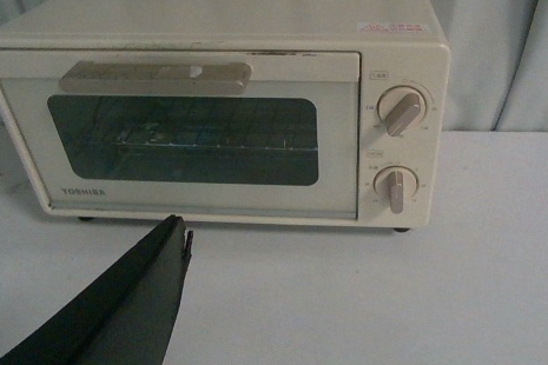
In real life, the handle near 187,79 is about 137 mm long.
